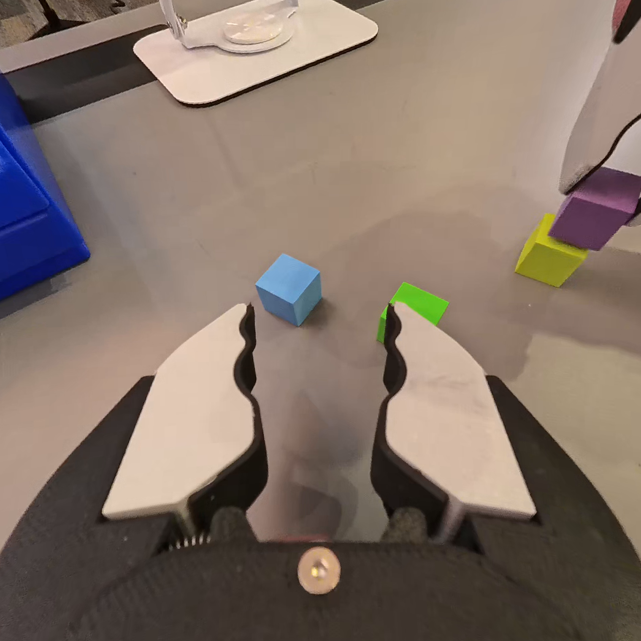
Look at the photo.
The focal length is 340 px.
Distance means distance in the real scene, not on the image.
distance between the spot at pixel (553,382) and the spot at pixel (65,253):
28.9 cm.
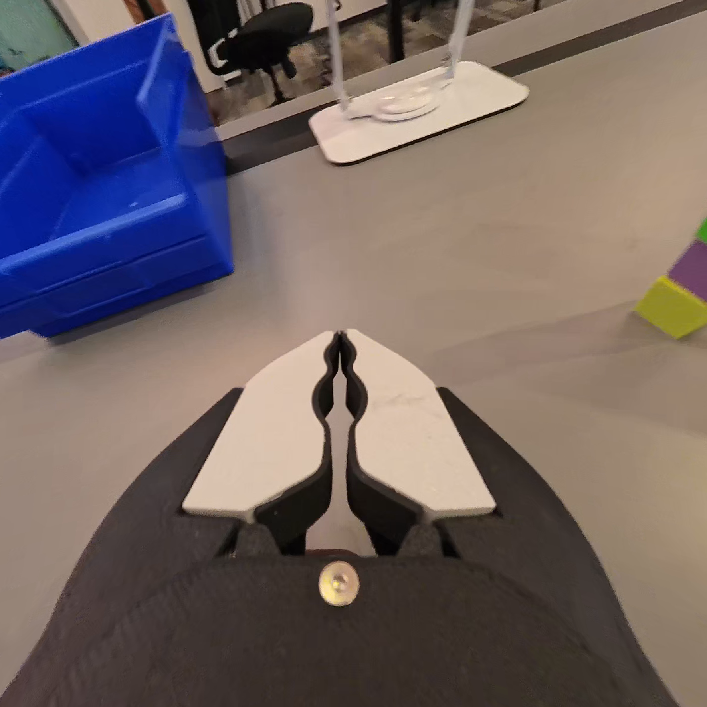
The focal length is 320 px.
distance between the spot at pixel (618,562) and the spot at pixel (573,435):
5.3 cm.
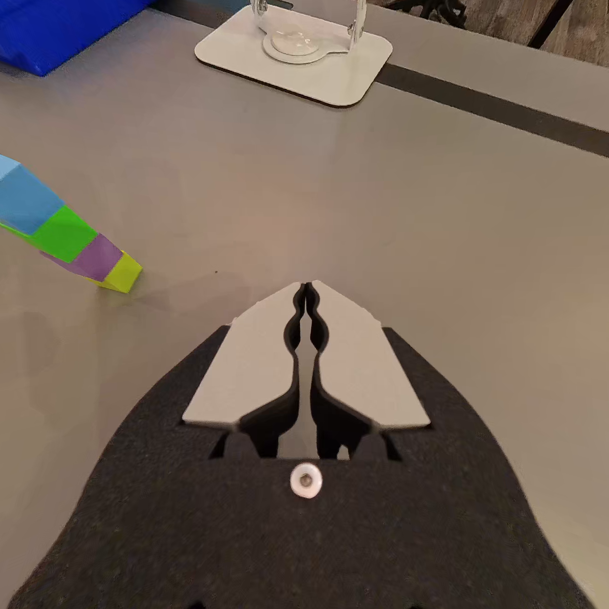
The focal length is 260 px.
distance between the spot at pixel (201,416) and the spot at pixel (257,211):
20.9 cm.
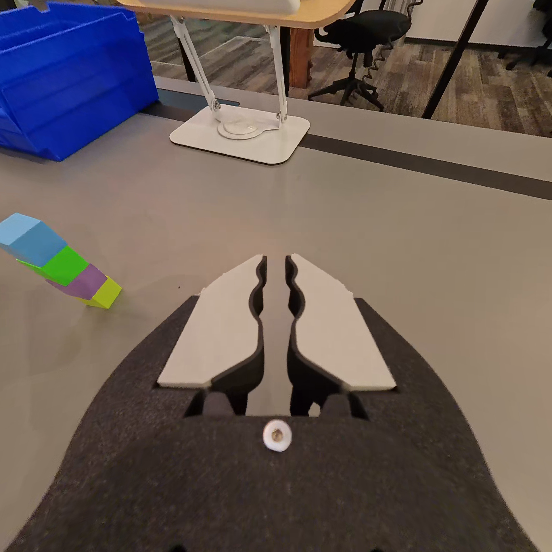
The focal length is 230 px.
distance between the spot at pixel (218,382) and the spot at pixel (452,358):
22.7 cm.
